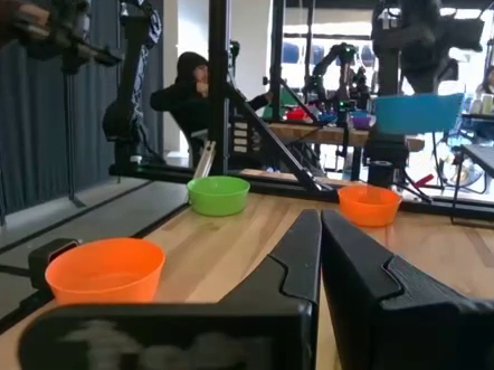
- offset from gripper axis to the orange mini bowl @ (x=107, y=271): Left 24 centimeters, down 22 centimeters
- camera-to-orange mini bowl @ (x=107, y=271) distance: 44 centimeters
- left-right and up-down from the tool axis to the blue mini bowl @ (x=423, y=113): Right 16 centimeters, down 5 centimeters
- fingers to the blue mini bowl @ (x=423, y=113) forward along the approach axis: 38 centimeters
